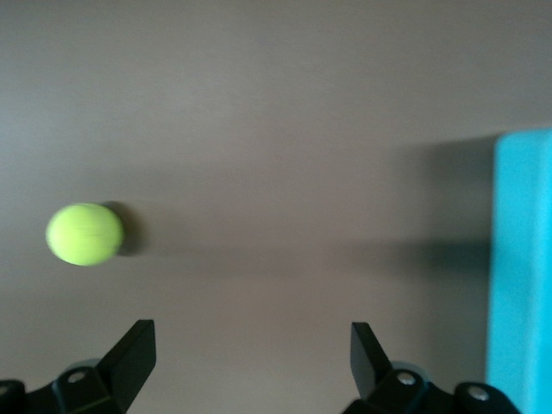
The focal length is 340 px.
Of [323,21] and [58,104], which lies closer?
[323,21]

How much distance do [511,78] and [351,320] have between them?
0.25 m

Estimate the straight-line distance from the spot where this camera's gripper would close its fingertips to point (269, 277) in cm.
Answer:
18.6

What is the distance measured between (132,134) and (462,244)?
33.5 centimetres

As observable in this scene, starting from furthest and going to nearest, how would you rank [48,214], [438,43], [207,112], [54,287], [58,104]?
1. [54,287]
2. [48,214]
3. [58,104]
4. [207,112]
5. [438,43]

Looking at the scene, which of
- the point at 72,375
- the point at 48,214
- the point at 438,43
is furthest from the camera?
the point at 48,214

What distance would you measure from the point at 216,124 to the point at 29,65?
0.710 feet

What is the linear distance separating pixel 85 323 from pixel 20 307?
104 millimetres

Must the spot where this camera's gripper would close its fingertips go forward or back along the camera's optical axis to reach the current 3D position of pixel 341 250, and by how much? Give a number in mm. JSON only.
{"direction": "forward", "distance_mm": 159}

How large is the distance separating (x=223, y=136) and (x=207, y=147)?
0.02m

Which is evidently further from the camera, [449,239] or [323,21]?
[449,239]

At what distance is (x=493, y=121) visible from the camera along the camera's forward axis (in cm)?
26.0

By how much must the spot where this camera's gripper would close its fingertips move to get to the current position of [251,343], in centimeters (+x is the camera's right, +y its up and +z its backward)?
(-1.9, -9.4, -21.3)

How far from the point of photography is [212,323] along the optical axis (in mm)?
382

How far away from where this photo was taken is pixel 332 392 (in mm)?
367

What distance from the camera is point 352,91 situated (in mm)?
282

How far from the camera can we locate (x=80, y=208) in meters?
0.33

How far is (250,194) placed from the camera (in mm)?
329

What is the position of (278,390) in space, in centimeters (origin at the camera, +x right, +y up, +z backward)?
(0.0, -21.1, -38.5)

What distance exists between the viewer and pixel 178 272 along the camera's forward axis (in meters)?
0.37

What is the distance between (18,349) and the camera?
0.47m

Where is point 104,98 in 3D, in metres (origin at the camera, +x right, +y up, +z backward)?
(-0.177, 0.112, -0.338)

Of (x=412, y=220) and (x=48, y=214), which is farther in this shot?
(x=48, y=214)

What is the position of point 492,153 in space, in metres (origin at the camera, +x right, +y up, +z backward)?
(0.173, 0.045, -0.267)

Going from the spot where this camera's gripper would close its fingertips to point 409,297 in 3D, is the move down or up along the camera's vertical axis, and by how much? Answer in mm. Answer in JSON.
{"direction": "down", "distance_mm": 25}

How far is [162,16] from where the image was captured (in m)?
0.30

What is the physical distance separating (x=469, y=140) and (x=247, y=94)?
19.3 cm
